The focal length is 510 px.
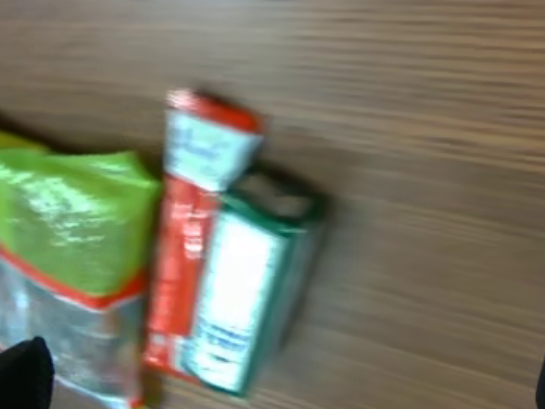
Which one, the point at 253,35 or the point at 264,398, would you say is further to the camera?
the point at 264,398

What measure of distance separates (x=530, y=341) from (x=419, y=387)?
51 millimetres

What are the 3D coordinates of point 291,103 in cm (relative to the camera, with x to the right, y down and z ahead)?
(0.7, -3.5, 17.5)

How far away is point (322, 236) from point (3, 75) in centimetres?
16.3

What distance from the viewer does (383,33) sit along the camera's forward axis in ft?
0.495

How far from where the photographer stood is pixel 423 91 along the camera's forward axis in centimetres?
15.3

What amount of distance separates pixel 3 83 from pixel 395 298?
0.198 metres

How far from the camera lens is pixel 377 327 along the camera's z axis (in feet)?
0.659

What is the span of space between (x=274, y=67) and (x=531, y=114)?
0.272 feet

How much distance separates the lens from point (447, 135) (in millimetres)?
156

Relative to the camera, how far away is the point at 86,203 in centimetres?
21.7

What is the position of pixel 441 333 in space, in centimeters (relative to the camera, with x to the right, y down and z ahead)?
(6.3, 4.8, 18.9)

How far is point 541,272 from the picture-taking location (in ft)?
0.530

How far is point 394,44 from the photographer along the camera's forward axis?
0.495ft

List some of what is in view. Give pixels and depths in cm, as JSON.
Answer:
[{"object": "green packet", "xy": [35, 253], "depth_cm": 23.7}]

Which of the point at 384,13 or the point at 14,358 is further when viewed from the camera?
the point at 384,13

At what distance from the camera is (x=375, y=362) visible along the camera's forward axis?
0.209m

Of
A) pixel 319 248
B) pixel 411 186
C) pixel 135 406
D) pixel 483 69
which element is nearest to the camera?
pixel 483 69
